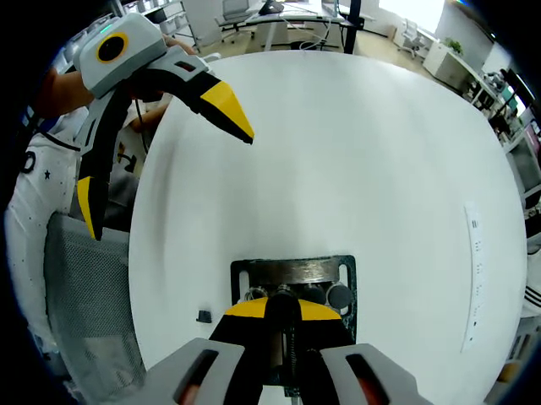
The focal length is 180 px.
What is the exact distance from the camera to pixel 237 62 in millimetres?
324

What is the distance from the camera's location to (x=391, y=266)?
18.4 centimetres

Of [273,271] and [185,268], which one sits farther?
[185,268]

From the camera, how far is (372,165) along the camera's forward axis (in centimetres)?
22.0

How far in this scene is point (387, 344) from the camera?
0.507ft

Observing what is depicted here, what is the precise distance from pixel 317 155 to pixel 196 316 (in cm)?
26.3

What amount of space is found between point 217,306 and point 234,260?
0.204ft

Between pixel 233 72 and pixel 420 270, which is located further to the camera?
pixel 233 72

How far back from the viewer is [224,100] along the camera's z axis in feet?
0.316

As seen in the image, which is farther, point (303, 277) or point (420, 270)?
point (420, 270)

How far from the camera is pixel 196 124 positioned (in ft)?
0.861

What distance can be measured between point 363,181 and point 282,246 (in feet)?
0.438

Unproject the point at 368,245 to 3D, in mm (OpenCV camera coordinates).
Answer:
(109, 37, 193)

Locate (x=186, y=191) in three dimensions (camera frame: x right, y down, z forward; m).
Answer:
(-0.128, -0.032, 0.227)

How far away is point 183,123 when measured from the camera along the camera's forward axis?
0.877 feet

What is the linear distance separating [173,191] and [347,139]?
10.46 inches

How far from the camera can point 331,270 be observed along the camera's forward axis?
14.8 centimetres

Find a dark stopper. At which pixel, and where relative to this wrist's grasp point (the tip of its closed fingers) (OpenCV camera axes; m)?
[340, 296], offset (0.045, 0.003, -0.002)
